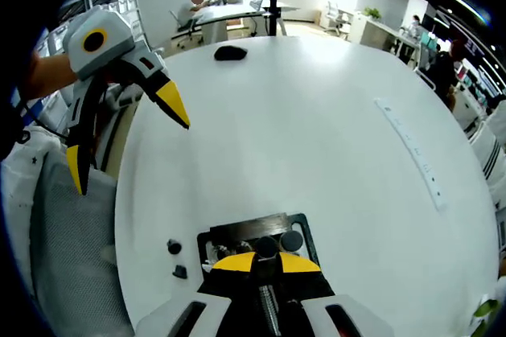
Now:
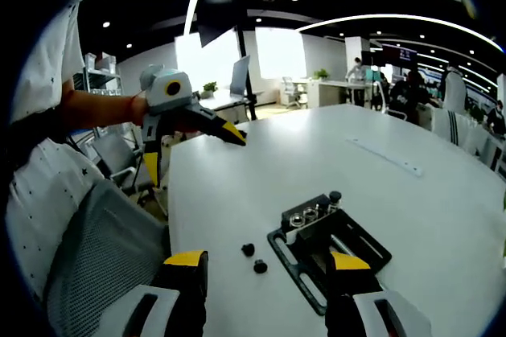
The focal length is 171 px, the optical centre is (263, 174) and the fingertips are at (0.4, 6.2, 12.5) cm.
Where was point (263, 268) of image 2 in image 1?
[183, 274]
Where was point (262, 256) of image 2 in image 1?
[186, 259]
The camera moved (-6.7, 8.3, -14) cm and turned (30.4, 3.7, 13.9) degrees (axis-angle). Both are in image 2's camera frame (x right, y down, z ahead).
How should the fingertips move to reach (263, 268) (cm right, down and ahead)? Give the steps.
In image 1: (183, 274)
Lens distortion: too large to triangulate
Estimated depth ≈ 20.6 cm
Right of the camera ≈ 0.1 cm
Down from the camera ≈ 12.7 cm
Offset = (right, down, depth) - fingertips = (0.1, 12.7, 20.6) - (0.4, 6.2, 12.5) = (-0.3, 6.5, 8.1) cm
Between the fingers? no
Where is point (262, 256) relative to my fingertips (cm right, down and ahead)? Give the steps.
In image 1: (186, 259)
Lens distortion: too large to triangulate
Estimated depth ≈ 23.1 cm
Right of the camera ≈ -0.1 cm
Down from the camera ≈ 12.1 cm
Offset = (right, down, depth) - fingertips = (-0.1, 12.1, 23.1) - (0.4, 6.2, 12.5) = (-0.5, 5.9, 10.6) cm
Between the fingers? no
